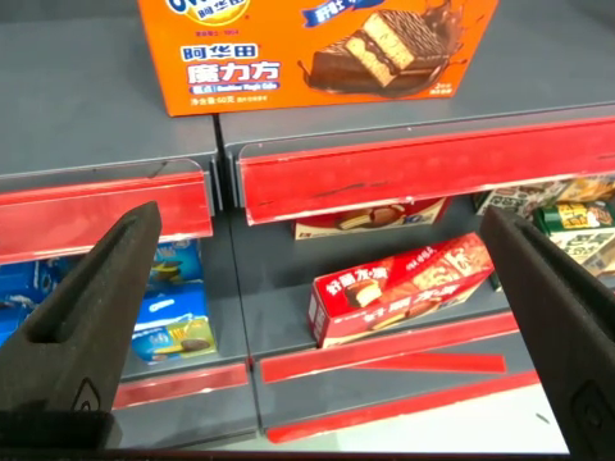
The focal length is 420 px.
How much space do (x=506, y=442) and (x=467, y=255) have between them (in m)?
0.675

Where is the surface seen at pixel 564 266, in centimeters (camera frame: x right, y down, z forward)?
(5.9, 0.8, 9.8)

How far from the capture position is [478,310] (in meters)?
0.648

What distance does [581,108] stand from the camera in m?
0.283

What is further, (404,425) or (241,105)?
(404,425)

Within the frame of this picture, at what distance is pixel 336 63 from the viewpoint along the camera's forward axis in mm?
242

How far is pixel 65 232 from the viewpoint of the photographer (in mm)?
236

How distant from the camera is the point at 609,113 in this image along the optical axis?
11.41 inches

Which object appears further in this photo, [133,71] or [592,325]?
[133,71]

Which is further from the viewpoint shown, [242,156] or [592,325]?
[242,156]

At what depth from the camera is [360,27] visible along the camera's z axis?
0.739 ft

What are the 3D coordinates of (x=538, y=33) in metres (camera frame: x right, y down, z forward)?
(0.180, -0.154, 0.328)

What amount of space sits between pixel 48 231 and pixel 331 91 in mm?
186

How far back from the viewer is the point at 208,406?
800 millimetres

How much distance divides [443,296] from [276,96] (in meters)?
0.435

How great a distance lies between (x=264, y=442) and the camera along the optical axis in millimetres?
842

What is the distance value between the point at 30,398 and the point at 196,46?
7.85 inches

